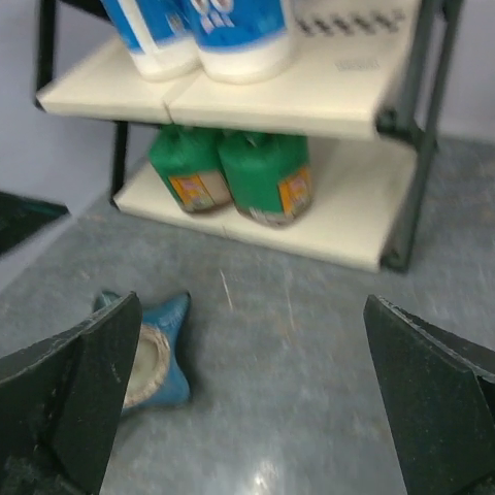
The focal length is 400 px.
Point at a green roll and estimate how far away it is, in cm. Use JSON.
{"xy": [266, 165], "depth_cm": 48.0}
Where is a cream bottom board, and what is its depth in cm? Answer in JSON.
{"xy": [363, 177], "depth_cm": 58.0}
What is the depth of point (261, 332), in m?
0.502
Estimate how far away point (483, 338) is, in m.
0.426
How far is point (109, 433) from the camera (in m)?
0.118
